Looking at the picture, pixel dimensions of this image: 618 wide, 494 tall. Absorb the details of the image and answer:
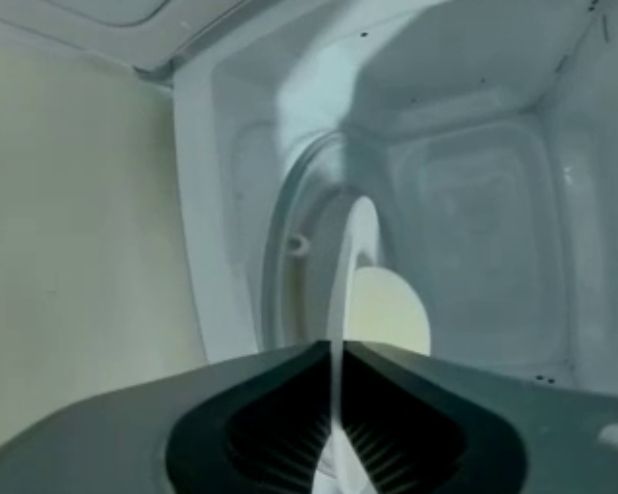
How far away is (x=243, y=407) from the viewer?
7.1cm

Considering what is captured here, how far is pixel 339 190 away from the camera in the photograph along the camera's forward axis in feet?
0.654

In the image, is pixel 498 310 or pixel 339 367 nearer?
pixel 339 367

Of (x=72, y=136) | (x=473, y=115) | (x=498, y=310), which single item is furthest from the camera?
(x=498, y=310)

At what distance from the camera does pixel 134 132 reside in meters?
0.130

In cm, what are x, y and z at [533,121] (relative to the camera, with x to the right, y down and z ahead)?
(22.3, -12.1, 22.3)

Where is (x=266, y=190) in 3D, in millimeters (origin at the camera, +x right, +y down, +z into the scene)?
(-21, -26, 137)

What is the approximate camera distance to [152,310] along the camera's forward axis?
0.138 metres

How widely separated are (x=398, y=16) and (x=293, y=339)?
0.152 m

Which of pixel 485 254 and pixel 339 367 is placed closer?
pixel 339 367

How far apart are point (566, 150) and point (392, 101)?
164 millimetres

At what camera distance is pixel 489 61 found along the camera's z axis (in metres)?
0.158

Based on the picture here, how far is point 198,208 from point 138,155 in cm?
4.7

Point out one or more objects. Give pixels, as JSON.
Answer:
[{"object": "plate", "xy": [390, 316]}]

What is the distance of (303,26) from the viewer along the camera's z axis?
9.0cm

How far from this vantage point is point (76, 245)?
11.0 cm

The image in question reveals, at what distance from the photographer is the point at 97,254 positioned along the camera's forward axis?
0.118 metres

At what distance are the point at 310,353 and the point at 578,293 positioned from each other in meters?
0.277
